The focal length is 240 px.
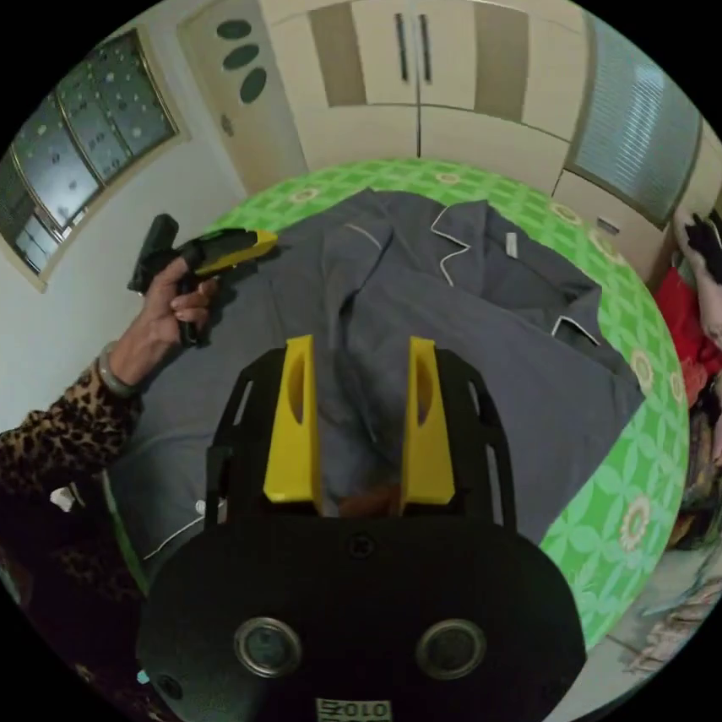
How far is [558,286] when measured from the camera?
187 millimetres

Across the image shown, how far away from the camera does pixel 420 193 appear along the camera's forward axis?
28.6 centimetres

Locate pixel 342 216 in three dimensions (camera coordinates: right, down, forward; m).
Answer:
(-0.025, -0.189, 0.277)

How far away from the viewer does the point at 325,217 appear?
11.12 inches

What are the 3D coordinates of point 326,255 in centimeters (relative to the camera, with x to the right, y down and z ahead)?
(-3.7, -11.2, 23.6)

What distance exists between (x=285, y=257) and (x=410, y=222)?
6.04 inches

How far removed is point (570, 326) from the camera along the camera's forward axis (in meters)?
0.16

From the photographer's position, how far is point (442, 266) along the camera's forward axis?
21.6 centimetres

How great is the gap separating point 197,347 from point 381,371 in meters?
0.20

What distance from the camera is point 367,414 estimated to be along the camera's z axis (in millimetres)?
167

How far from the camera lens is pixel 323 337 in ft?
0.66

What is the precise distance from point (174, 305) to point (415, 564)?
0.874ft

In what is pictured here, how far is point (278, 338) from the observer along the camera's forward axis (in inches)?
8.78

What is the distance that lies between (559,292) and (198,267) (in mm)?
363

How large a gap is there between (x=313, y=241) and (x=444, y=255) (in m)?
0.15

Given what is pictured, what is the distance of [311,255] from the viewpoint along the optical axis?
248mm

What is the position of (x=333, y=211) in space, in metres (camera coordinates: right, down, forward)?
(-0.039, -0.204, 0.286)

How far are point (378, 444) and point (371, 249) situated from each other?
189 millimetres
